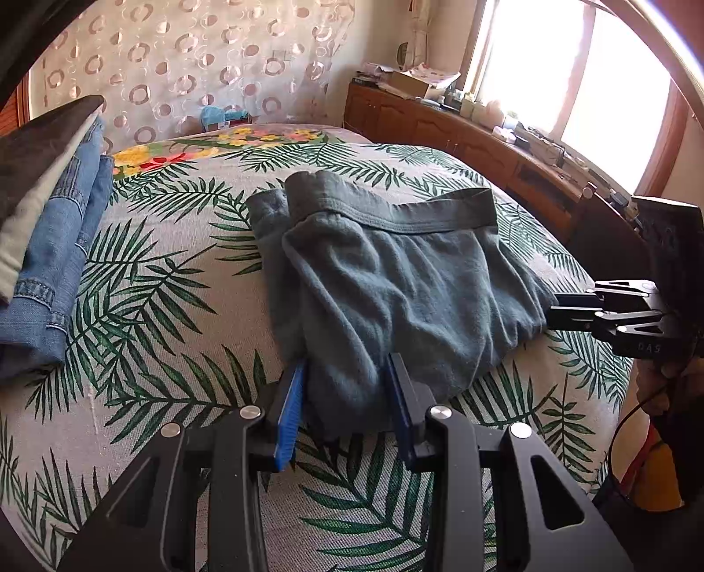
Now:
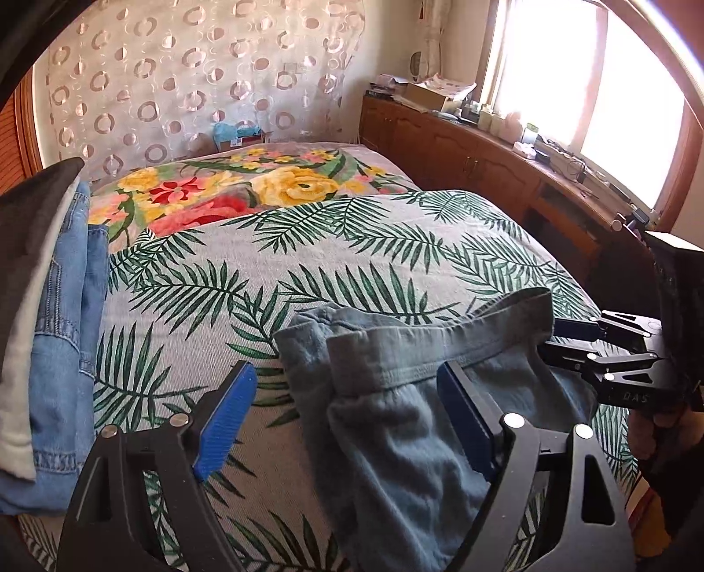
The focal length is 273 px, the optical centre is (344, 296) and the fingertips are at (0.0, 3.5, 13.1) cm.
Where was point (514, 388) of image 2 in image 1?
[463, 258]
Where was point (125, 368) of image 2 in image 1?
[116, 248]
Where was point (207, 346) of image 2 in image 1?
[191, 226]
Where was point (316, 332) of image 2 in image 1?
[280, 196]
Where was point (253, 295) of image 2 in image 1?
[235, 195]
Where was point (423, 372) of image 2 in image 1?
[369, 221]
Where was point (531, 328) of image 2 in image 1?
[478, 223]
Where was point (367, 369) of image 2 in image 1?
[313, 195]
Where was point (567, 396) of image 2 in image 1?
[516, 275]
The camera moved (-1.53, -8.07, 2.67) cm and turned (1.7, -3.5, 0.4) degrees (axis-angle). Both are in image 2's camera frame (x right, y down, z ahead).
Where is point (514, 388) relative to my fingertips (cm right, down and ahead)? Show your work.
Match in image 1: (463, 258)
Lens distortion: too large to triangulate
Depth by eye ~ 15.1 cm
Right of the camera ~ 11.5 cm
Down from the camera ~ 6.3 cm
From the fingertips = (right, down, depth) - fingertips = (11.5, 6.3, 15.1) - (0.0, 3.5, 13.1) = (11.5, 2.8, 2.0) cm
Between the fingers? no
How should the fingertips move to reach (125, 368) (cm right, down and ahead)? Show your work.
Match in image 1: (116, 248)
Lens distortion: too large to triangulate
Depth by eye ~ 13.7 cm
Right of the camera ~ -15.1 cm
Down from the camera ~ 5.0 cm
From the fingertips = (right, down, depth) - fingertips = (-15.1, 5.0, 13.7) - (0.0, 3.5, 13.1) = (-15.1, 1.5, 0.6) cm
Between the fingers? no
